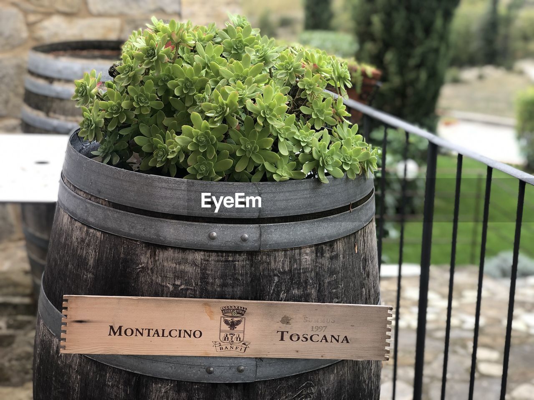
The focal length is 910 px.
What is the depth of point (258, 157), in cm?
163.8
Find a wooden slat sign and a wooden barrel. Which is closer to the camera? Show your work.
Wooden slat sign: at (223, 327), depth ~ 164.8 cm
Wooden barrel: at (55, 119), depth ~ 281.6 cm
Compare the depths: 164.8 < 281.6
Closer: wooden slat sign
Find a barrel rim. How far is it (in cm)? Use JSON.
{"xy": [192, 189], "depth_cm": 161.7}
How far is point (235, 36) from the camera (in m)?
1.740
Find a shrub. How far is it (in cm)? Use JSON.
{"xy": [222, 108], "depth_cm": 162.2}
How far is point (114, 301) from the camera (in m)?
1.659
